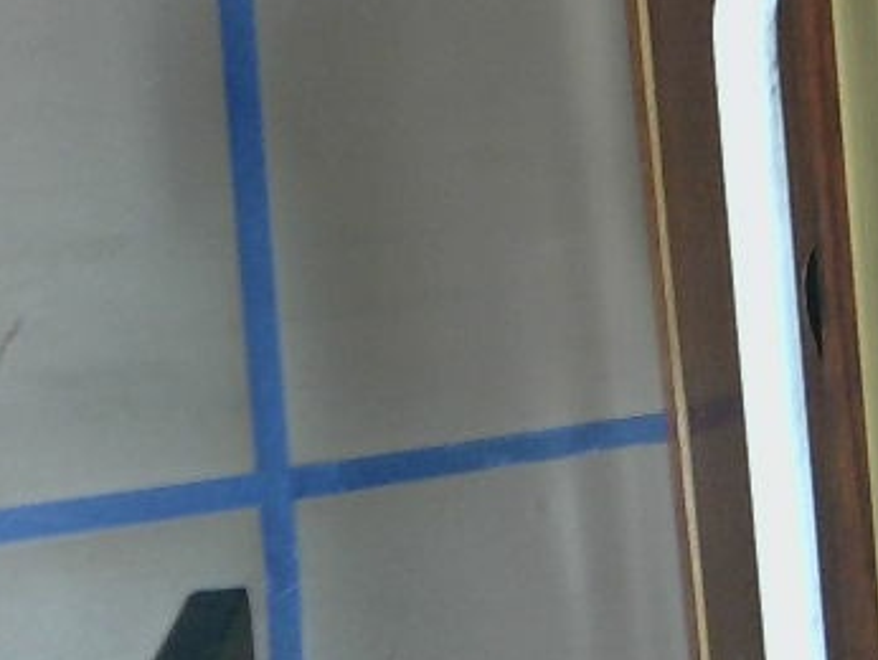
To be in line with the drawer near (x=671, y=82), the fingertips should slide 3.4 centimetres right.
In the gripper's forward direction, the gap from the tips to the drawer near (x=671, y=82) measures 20.2 centimetres.
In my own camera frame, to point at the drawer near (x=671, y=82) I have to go up.
